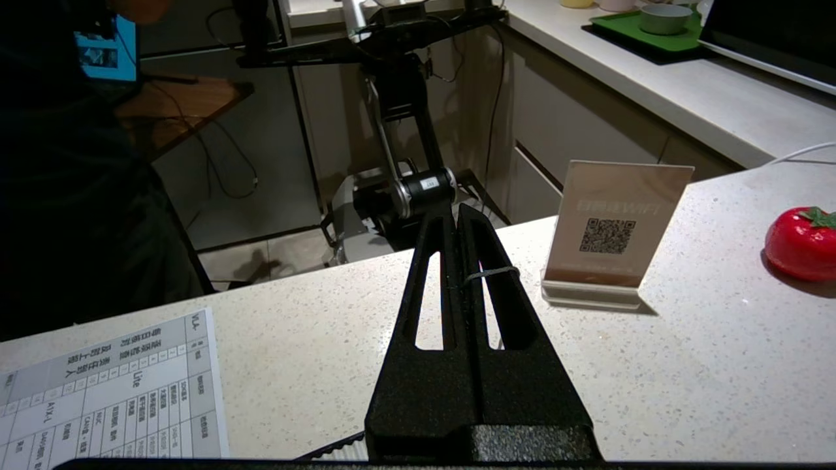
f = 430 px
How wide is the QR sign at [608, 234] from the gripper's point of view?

I'd put it at 4 centimeters.

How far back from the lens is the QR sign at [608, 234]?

41 centimeters, roughly.

